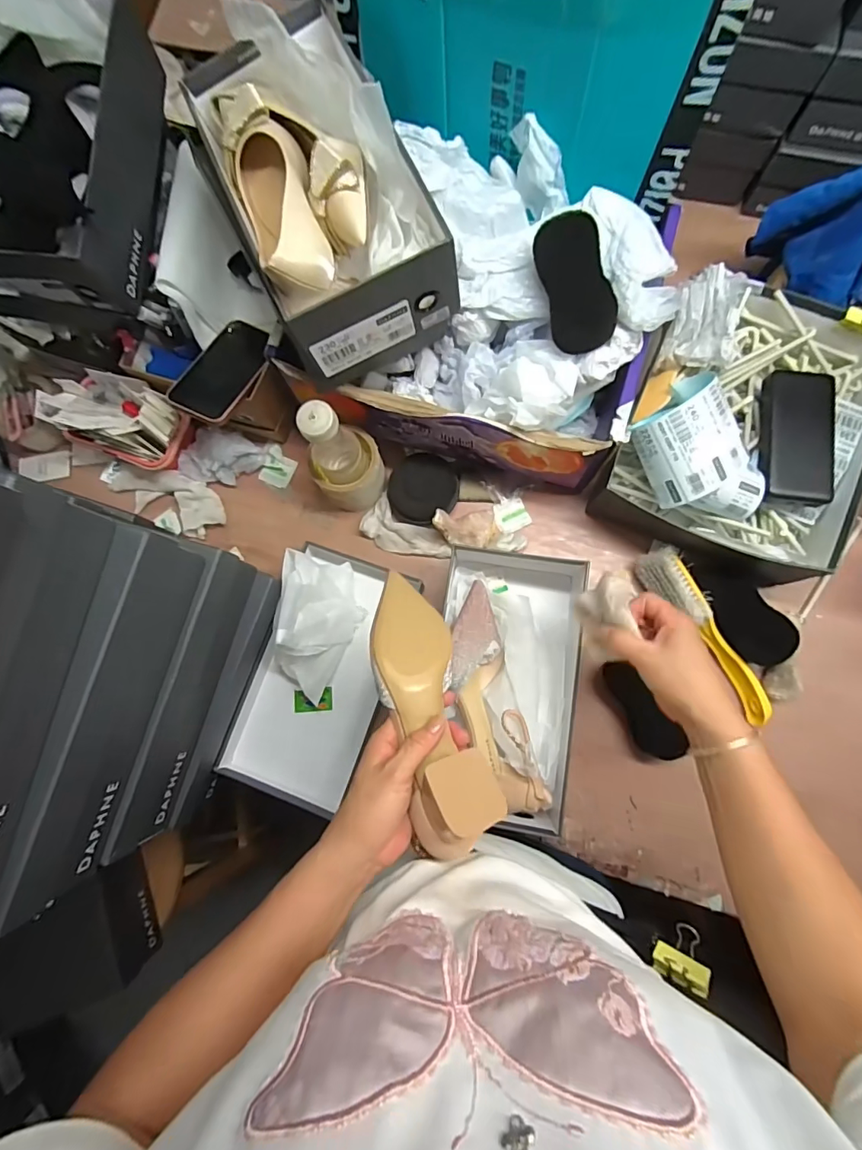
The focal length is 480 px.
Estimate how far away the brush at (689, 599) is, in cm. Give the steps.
Edge pixels: (646, 553), (771, 714)
Real span across the view: about 24.1 cm
Span in pixels = sqrt((771 - 646)^2 + (714 - 553)^2) = 204 px
Distance = focal length * real span / span in pixels = 480 * 24.1 / 204 = 56.7 cm
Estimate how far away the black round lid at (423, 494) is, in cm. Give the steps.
Edge pixels: (386, 490), (459, 490)
Real span across the view: about 9.5 cm
Span in pixels = 459 - 386 = 73 px
Distance = focal length * real span / span in pixels = 480 * 9.5 / 73 = 62.5 cm
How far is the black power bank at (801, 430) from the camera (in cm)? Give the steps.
Edge pixels: (797, 371), (795, 503)
Real span across the view: about 15.3 cm
Span in pixels = sqrt((797 - 795)^2 + (503 - 371)^2) = 132 px
Distance = focal length * real span / span in pixels = 480 * 15.3 / 132 = 55.6 cm
